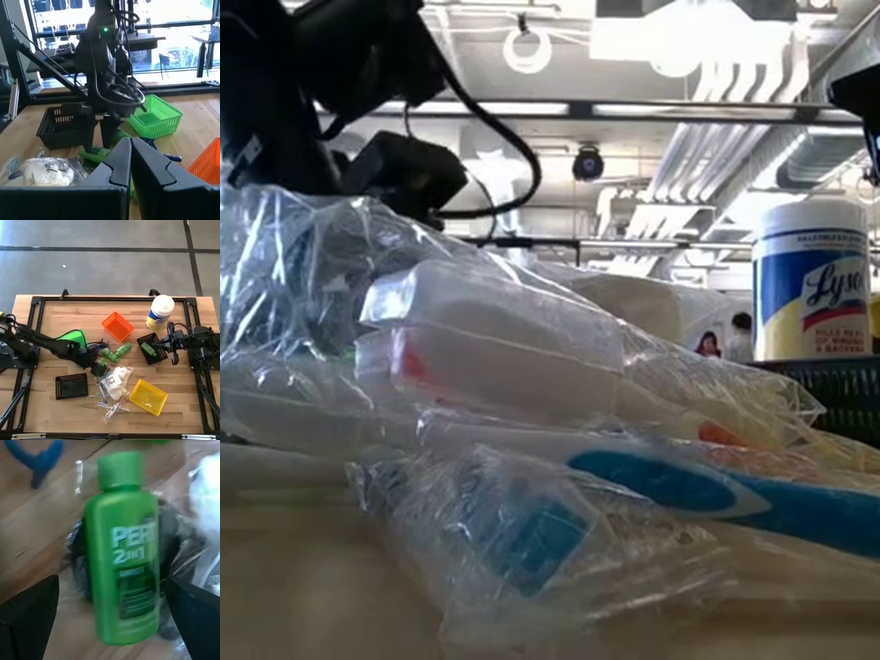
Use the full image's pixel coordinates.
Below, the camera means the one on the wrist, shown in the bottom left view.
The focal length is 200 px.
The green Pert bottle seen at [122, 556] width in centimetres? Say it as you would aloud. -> four centimetres
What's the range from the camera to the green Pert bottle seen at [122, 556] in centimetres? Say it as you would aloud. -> ten centimetres
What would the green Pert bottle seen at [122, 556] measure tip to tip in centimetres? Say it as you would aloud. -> ten centimetres
